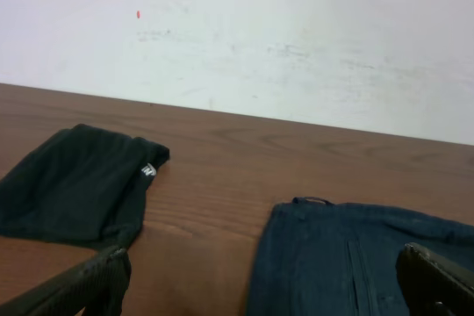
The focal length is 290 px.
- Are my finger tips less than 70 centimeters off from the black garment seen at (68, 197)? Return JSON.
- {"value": true}
